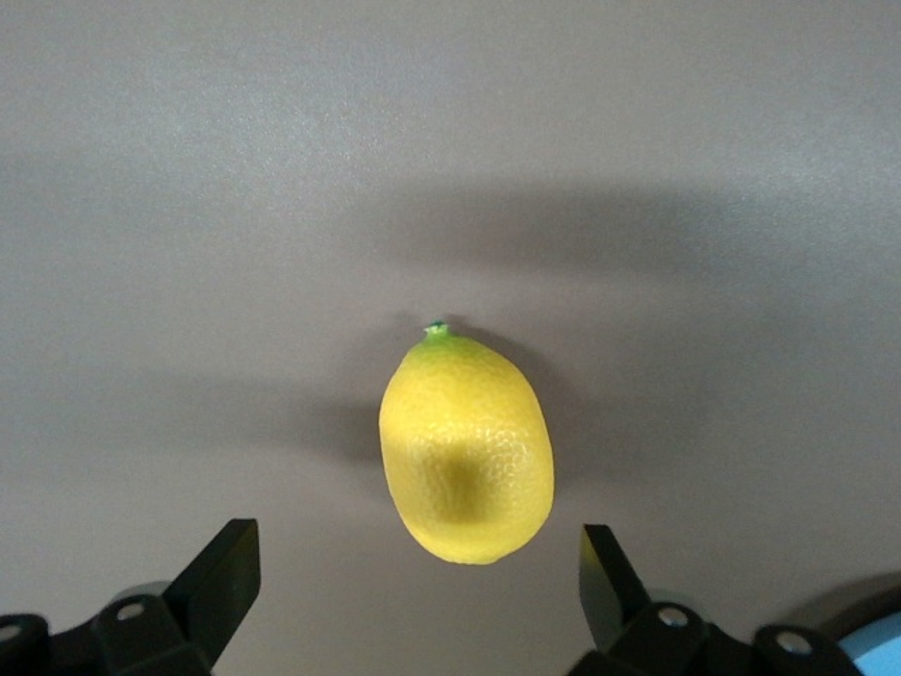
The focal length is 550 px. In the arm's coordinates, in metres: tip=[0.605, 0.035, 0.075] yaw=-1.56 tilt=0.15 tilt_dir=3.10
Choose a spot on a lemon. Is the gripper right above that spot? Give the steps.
Lemon: at (466, 444)
Going straight down, the gripper lands at: (425, 509)
Offset right in the picture ≈ 0.014 m
Offset up in the picture ≈ 0.024 m
Picture right, in the arm's axes = (cos(yaw), sin(yaw)) = (cos(-1.56), sin(-1.56)) = (0.011, -1.000)
Picture up, in the arm's axes = (-sin(yaw), cos(yaw)) = (1.000, 0.011)
Move = offset right × picture right + offset up × picture up = 0.014 × (0.011, -1.000) + 0.024 × (1.000, 0.011) = (0.024, -0.014) m
New position = tip + move = (0.605, 0.035) + (0.024, -0.014) = (0.629, 0.021) m
Length of the move = √(0.024² + (-0.014)²) = 0.028 m
Lined up (within 0.02 m)? 0.028 ≥ 0.02, so no
